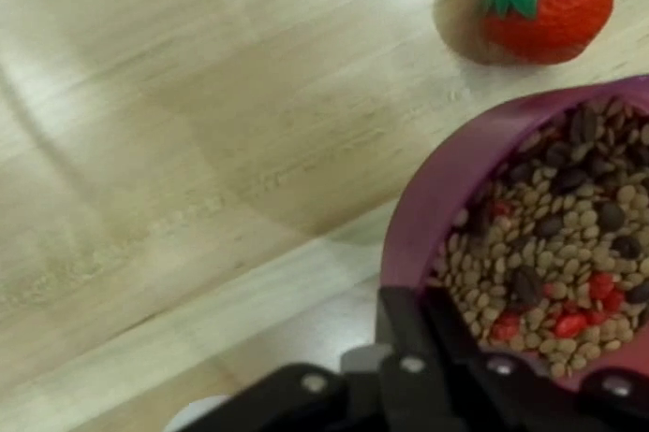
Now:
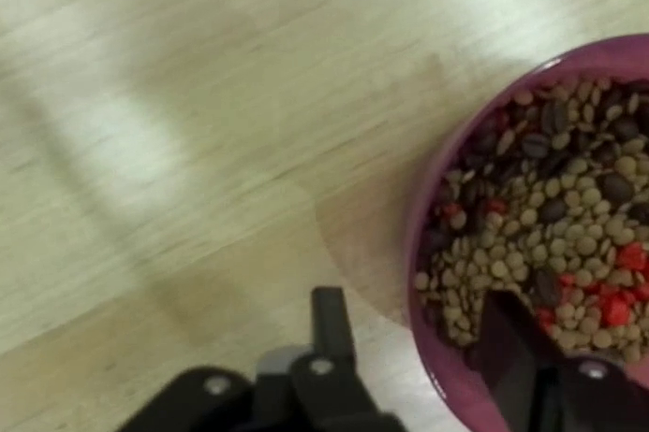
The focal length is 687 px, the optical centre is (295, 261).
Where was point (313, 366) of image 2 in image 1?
on the gripper
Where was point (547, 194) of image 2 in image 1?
moved
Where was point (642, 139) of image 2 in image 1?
moved
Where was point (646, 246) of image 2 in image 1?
moved
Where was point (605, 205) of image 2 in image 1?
moved
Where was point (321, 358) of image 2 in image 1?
on the gripper
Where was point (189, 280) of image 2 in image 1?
[3, 176]
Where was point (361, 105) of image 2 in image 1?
[151, 23]
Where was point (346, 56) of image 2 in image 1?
out of view
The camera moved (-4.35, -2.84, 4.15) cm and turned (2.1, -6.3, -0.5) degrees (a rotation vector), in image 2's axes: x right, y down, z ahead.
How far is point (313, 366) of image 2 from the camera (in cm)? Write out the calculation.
In image 1: it moves with the camera, so can't triangulate
Depth ≈ 12.5 cm
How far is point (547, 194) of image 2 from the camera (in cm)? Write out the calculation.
In image 1: it moved, so can't triangulate
Depth ≈ 20.6 cm
